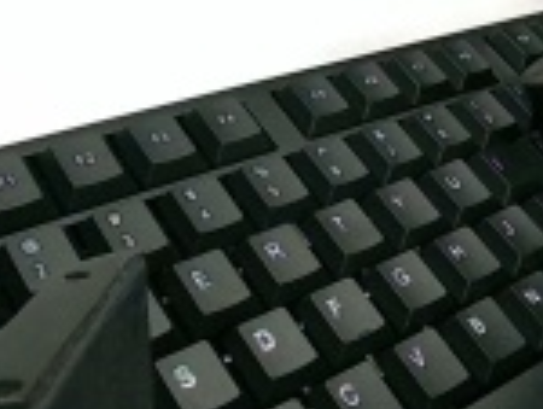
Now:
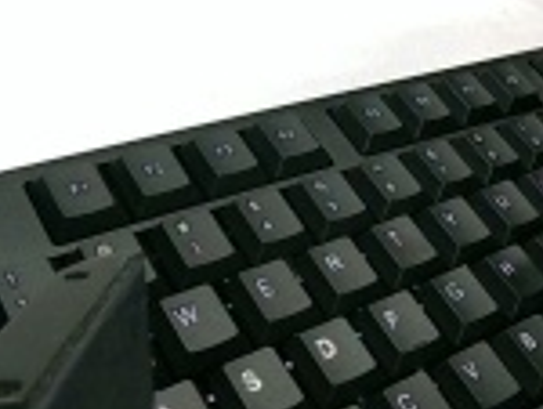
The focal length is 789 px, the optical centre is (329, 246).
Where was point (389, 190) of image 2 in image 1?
[334, 173]
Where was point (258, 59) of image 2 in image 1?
[204, 42]
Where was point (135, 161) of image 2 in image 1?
[65, 151]
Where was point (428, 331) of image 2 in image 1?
[373, 319]
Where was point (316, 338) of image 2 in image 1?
[255, 330]
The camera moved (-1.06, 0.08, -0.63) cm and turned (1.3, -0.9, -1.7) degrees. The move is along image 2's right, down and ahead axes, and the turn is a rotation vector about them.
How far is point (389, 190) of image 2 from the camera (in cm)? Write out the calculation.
In image 1: (334, 173)
Lens distortion: small
Corrected for the turn = (334, 173) rotated by (-1.3, 0.9, 1.7) degrees = (348, 191)
Disparity in x = 348 - 389 = -41 px
Pixels from centre = 348 - 329 = 19 px
Depth = (focal length × move right - pixels from centre × move ahead) / disparity = (789 × (-1.06) - 19 × (-0.63)) / (-41) = (-836.34 - (-11.97)) / (-41) = -824.37 / (-41) = 20.1 cm
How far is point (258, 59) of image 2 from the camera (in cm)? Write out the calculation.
In image 1: (204, 42)
Lens distortion: small
Corrected for the turn = (204, 42) rotated by (-1.3, 0.9, 1.7) degrees = (223, 58)
Disparity in x = 223 - 258 = -35 px
Pixels from centre = 223 - 329 = -106 px
Depth = (focal length × move right - pixels from centre × move ahead) / disparity = (789 × (-1.06) - (-106) × (-0.63)) / (-35) = (-836.34 - 66.78) / (-35) = -903.12 / (-35) = 25.8 cm
